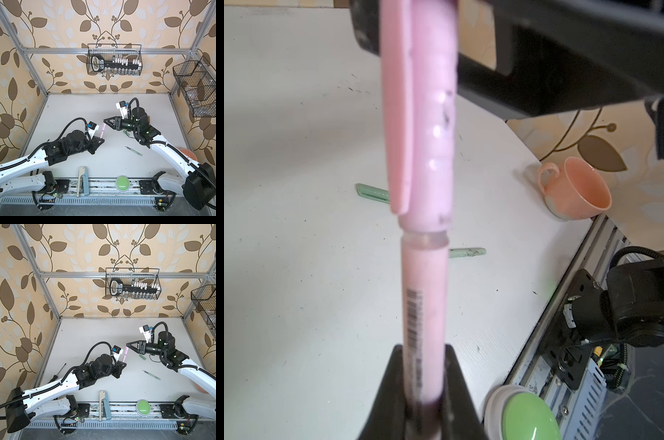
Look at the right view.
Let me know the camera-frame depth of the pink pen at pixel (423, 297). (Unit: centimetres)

5.7 centimetres.

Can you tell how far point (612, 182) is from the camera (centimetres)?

60.2 centimetres.

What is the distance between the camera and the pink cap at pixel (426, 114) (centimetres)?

4.8 centimetres.

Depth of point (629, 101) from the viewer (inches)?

3.2 inches.

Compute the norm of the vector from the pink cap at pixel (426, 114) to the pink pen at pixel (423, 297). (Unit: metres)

0.037 metres.

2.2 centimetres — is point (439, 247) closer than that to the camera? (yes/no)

No.

